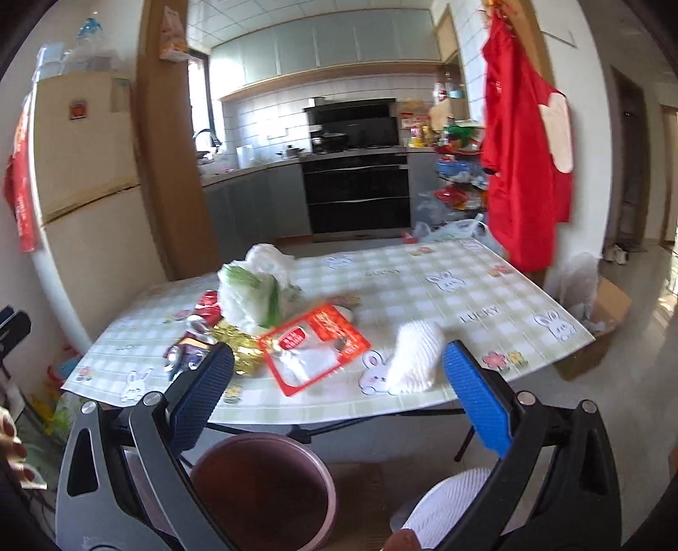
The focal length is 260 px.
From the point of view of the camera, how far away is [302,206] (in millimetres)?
2264

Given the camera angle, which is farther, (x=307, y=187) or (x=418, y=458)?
(x=307, y=187)

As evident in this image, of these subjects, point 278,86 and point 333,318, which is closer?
point 333,318

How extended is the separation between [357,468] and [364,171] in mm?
2050

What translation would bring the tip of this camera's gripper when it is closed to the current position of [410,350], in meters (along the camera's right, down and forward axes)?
(0.099, 0.075, 0.217)

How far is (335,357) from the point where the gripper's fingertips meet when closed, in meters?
0.242

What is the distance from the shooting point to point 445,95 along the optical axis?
1.644m

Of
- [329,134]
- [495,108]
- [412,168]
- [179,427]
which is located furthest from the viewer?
[329,134]

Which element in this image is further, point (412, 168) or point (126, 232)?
point (412, 168)

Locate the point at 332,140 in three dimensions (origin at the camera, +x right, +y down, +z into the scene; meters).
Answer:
(-0.065, -1.157, 2.112)

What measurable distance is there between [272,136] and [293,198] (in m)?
0.915

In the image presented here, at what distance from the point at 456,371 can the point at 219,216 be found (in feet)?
5.208

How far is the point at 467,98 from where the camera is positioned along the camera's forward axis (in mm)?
1421

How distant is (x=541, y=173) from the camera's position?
617 millimetres

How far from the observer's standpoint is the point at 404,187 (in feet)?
6.834

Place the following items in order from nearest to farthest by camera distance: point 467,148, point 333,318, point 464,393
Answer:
point 464,393, point 333,318, point 467,148

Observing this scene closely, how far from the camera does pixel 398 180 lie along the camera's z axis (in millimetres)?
2067

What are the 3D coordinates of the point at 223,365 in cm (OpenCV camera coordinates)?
(-5.1, 4.2, 10.2)

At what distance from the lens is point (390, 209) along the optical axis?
7.199 feet

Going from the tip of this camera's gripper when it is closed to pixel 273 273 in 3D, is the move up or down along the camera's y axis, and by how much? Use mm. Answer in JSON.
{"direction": "up", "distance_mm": 33}

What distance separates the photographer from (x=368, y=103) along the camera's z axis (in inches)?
83.73

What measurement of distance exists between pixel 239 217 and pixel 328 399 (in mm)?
1607

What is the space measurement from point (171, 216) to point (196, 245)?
0.211 m

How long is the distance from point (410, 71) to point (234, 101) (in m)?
1.909

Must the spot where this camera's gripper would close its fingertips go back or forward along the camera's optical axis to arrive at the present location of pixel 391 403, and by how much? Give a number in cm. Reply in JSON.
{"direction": "forward", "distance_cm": 19.0}

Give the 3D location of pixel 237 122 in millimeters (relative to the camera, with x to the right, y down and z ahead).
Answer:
(-1153, -1690, 2445)

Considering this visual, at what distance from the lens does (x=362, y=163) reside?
2.037 meters
